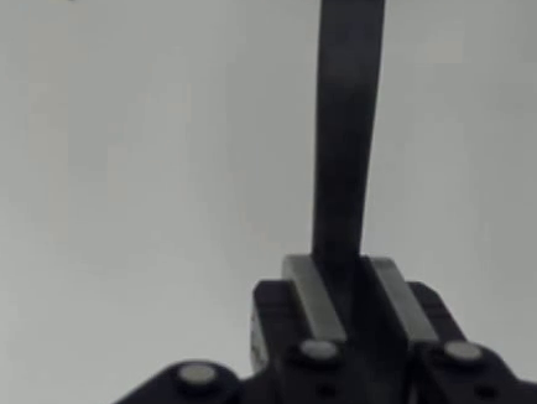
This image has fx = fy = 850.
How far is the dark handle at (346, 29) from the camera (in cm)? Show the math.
Physical size ≈ 1.1 cm
Edges: (319, 28), (382, 32)
Apparent size = √((382 - 319)² + (32 - 28)²) = 63 px
Depth = focal length × physical size / apparent size = 850 × 1.1 / 63 = 14.8 cm
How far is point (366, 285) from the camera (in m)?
0.16
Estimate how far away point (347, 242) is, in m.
0.16
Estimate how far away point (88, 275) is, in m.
0.26
